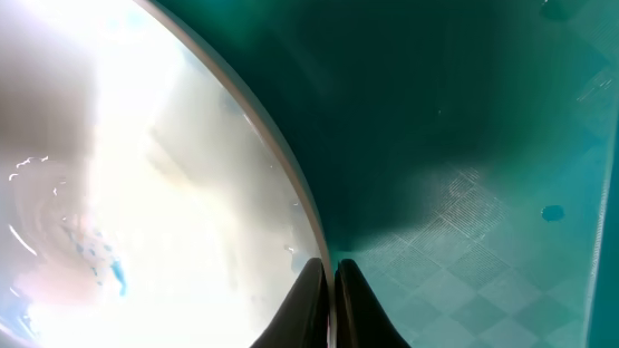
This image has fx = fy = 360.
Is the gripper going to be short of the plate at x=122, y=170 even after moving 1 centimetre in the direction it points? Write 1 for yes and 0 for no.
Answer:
1
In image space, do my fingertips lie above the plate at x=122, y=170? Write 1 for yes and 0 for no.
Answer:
0
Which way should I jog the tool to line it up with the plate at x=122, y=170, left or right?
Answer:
left
